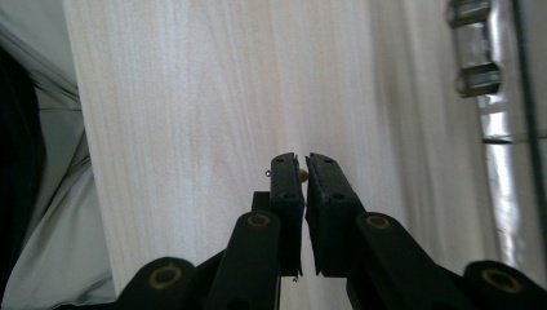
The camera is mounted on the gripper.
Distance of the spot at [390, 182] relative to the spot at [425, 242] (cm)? About 3.6 cm.
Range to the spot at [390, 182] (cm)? Roughly 14.4 cm from the viewpoint.
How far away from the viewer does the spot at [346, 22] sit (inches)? Depth: 5.5 in.
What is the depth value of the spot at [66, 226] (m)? About 0.247 m.
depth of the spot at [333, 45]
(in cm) It's 14.1 cm away.
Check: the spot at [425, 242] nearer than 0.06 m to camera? no
